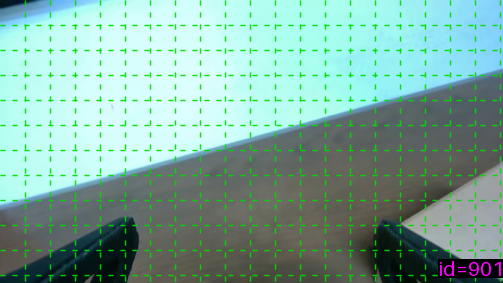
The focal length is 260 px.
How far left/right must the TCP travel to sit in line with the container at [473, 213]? 22.7 cm to the right
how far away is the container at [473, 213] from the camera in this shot 25.9 cm
